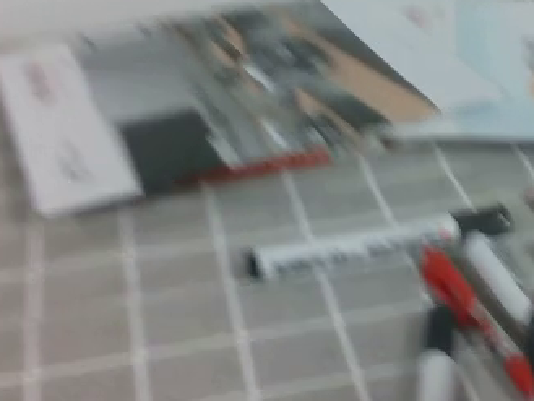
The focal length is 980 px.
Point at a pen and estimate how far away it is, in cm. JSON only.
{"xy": [271, 262], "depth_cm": 50.7}
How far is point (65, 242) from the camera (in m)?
0.540
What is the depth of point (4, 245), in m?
0.539
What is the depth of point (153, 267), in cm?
52.3
